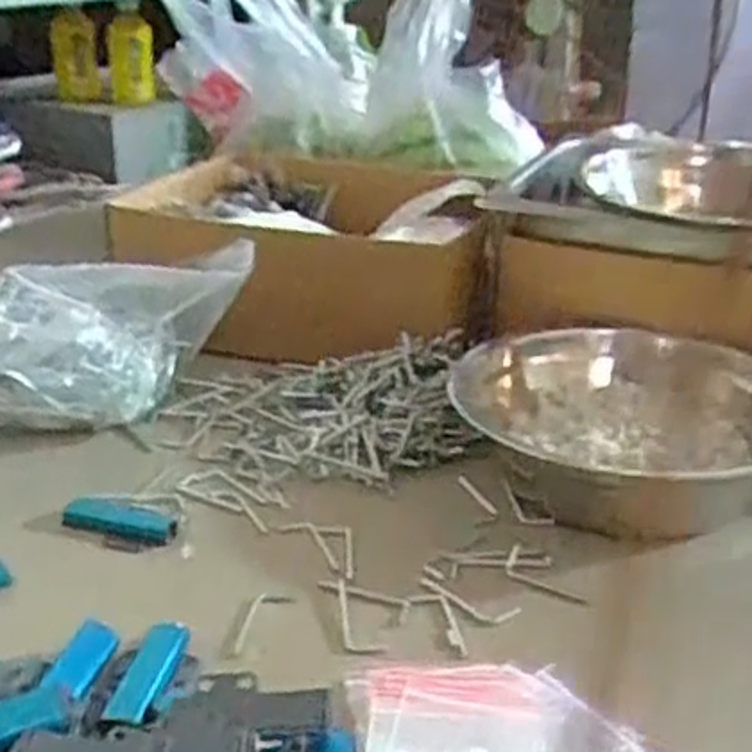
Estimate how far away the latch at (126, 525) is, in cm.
70.1
